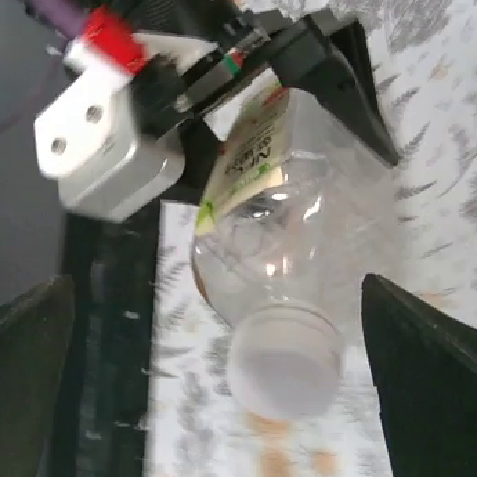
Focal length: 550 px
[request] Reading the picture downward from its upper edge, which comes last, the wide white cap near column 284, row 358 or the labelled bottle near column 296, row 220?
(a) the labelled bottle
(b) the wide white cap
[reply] (b)
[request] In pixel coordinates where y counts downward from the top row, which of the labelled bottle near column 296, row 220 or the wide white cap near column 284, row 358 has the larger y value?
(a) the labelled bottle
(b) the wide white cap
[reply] (b)
